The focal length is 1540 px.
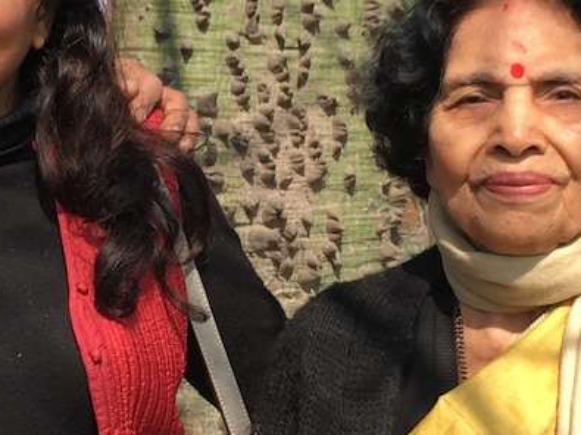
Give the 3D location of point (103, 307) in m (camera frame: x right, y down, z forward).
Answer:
(-0.27, 0.13, 2.25)

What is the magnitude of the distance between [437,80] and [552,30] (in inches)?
8.0

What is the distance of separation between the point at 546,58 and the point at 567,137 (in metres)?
0.12

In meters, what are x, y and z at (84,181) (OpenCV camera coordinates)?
(-0.31, -0.05, 2.32)

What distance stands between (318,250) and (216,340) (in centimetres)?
159

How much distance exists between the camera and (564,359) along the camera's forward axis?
2.19 metres

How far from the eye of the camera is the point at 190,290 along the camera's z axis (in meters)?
2.39

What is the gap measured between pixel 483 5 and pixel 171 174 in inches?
21.8

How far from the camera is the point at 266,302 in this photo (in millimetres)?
2587

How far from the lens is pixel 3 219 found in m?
2.34

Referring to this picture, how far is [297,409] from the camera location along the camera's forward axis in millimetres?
2293

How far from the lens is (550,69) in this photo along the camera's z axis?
7.42 ft

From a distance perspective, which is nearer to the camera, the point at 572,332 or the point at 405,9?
the point at 572,332

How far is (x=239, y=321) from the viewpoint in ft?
8.20

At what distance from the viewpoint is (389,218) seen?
4.12 meters

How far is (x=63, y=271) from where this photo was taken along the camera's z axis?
231 centimetres

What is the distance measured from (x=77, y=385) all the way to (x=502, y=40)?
0.80 metres

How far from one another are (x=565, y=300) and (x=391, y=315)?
26cm

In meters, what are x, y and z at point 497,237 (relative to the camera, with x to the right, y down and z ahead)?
(0.30, 0.03, 2.23)

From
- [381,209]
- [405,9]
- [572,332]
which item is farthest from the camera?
[381,209]

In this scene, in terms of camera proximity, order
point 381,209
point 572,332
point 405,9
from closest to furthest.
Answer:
point 572,332 → point 405,9 → point 381,209
